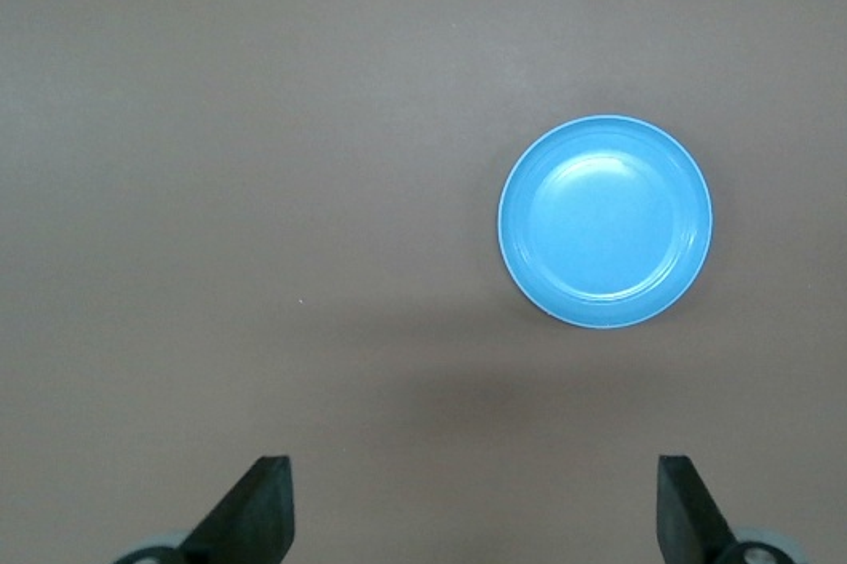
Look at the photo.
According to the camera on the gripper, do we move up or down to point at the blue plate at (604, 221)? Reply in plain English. In this camera frame, the fingers aim at the blue plate at (604, 221) once they move up.
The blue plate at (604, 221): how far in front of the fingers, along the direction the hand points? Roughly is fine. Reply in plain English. Measured along the approach axis, the fingertips are short of the blue plate at (604, 221) by 427 millimetres.
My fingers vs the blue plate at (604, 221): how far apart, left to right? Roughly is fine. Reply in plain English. Centering the tool tip on the blue plate at (604, 221) calls for a sideways translation of 93 millimetres to the right.
